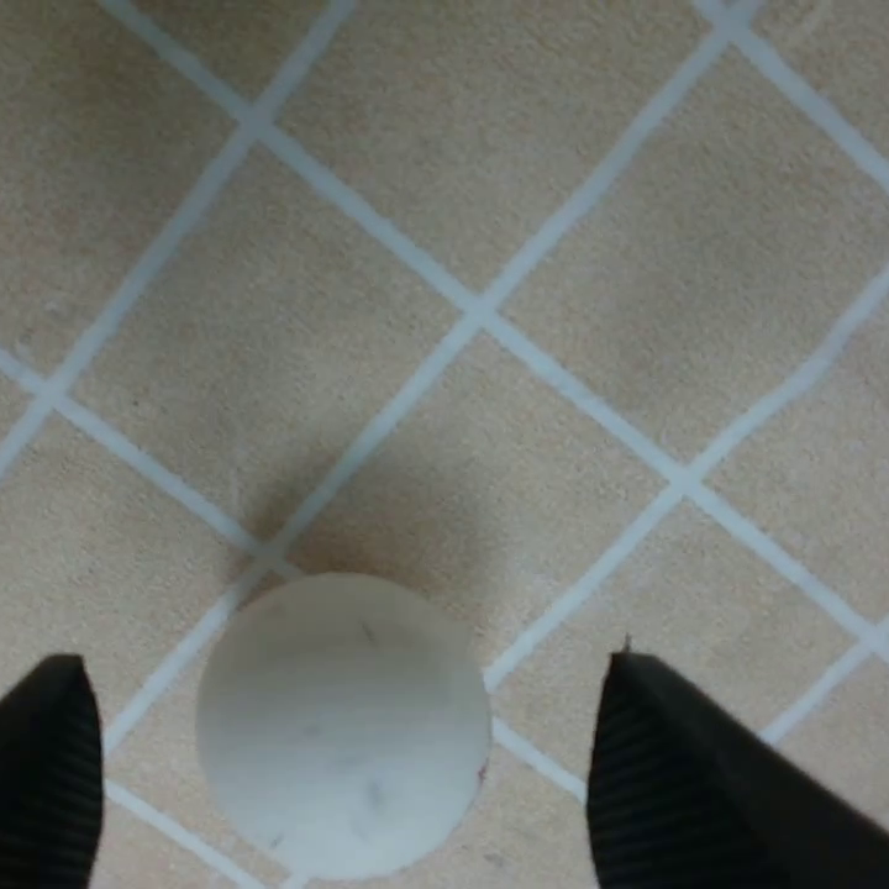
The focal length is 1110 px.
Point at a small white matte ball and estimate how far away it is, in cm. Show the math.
Pixel: (346, 705)
Opposite edges: (196, 726), (489, 726)
Span in pixels = 489 - 196 = 293 px
True span ~ 3.8 cm
Distance = focal length * true span / span in pixels = 1110 * 3.8 / 293 = 14.4 cm
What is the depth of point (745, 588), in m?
0.17
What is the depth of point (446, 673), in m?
0.14
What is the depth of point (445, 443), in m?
0.16
